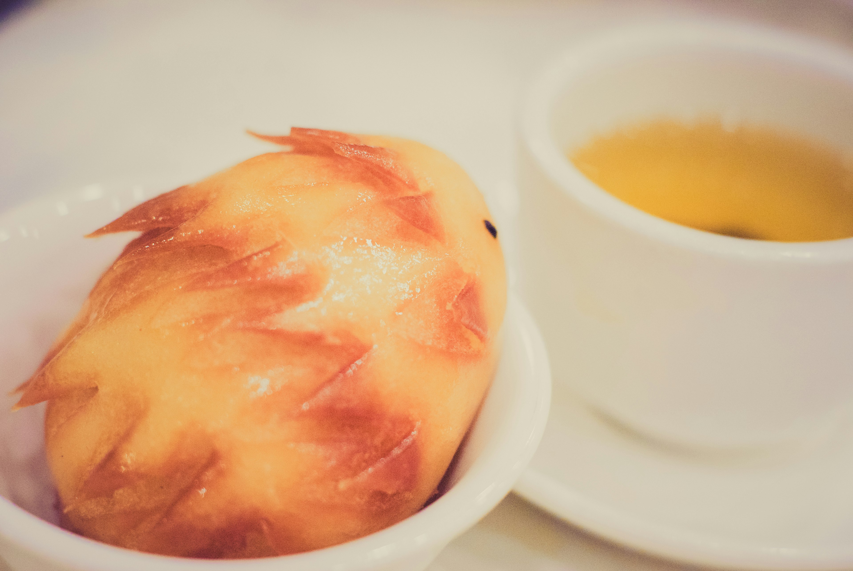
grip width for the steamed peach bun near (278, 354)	5 centimeters
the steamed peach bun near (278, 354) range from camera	10 centimeters
